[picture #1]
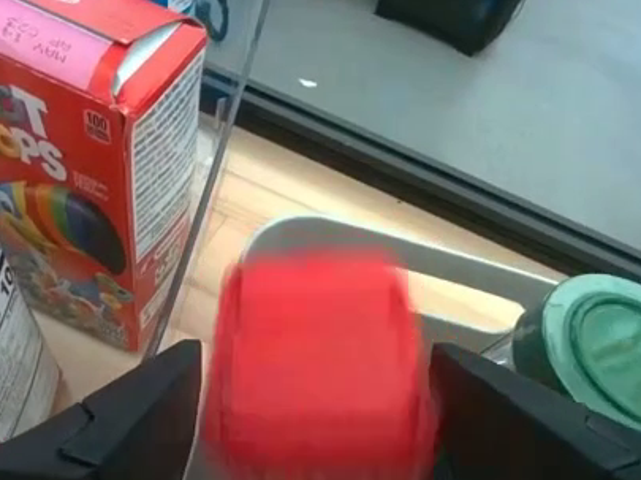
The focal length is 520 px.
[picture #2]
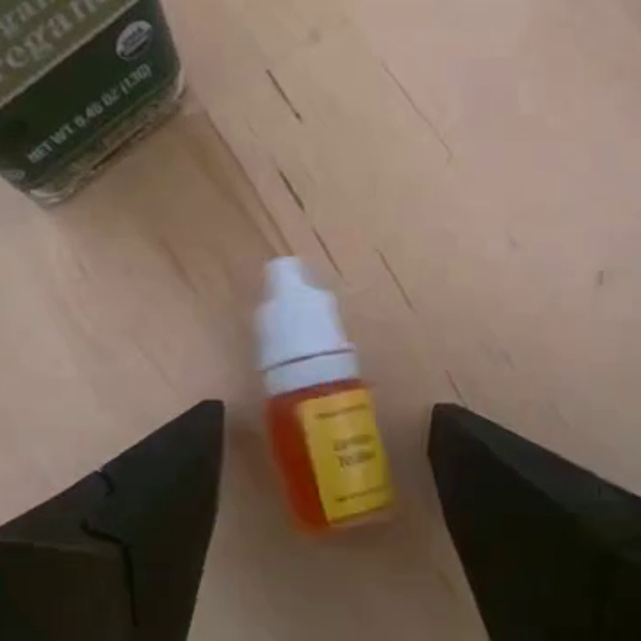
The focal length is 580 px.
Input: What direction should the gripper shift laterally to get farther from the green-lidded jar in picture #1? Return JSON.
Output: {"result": "left"}
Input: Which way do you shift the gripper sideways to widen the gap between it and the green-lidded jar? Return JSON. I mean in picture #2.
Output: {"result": "right"}
